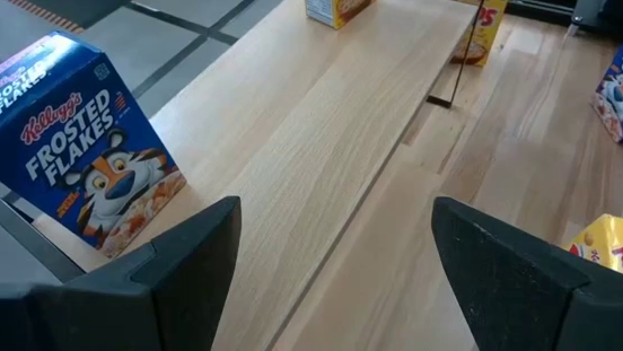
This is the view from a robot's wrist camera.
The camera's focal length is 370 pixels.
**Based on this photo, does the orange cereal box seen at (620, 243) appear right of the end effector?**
Yes

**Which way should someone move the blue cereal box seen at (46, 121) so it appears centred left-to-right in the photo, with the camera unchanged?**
Right

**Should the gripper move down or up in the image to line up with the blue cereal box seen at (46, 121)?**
Up

